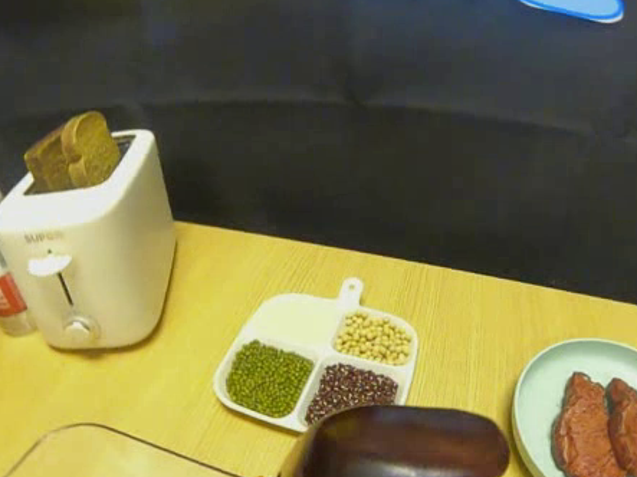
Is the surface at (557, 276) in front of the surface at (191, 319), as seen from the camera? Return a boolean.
False
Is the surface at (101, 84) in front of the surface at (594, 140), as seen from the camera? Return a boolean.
False
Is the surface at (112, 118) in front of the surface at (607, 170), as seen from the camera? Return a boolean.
False
